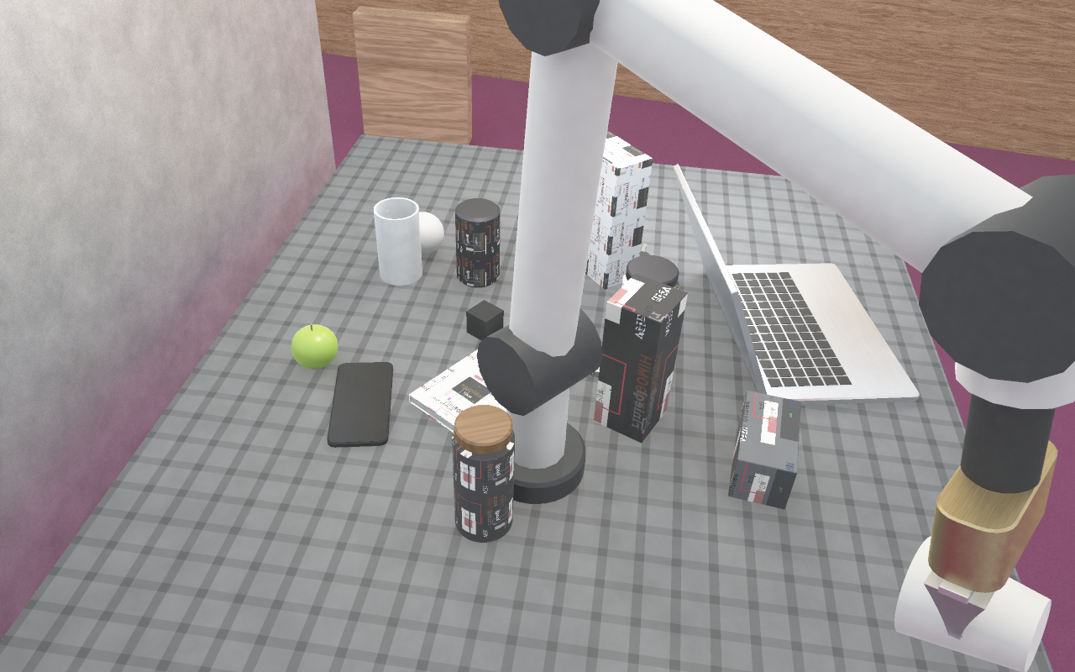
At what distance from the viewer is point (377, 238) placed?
1.241 m

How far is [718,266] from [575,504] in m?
0.333

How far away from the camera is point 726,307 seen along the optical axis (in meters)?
1.150

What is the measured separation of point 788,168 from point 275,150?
111.1 centimetres

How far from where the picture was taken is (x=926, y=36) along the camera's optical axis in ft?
10.075

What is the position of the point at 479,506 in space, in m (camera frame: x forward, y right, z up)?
(0.864, -0.060, -0.176)

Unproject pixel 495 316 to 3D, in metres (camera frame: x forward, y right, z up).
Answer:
(1.164, -0.058, 0.027)

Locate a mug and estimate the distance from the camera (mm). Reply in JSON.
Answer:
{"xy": [398, 240], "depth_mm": 1225}

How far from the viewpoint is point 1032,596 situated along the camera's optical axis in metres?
0.580

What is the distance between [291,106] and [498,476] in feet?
3.053

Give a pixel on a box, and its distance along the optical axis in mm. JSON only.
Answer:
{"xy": [766, 450], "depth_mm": 945}

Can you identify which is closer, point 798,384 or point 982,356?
point 982,356

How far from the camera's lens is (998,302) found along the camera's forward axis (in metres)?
0.458

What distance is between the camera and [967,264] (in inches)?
18.19

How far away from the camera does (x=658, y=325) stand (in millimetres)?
920

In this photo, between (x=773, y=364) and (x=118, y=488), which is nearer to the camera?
(x=118, y=488)

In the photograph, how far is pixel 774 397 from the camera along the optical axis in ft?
3.330

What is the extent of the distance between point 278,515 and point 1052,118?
10.732 ft

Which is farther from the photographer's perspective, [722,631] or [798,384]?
[798,384]
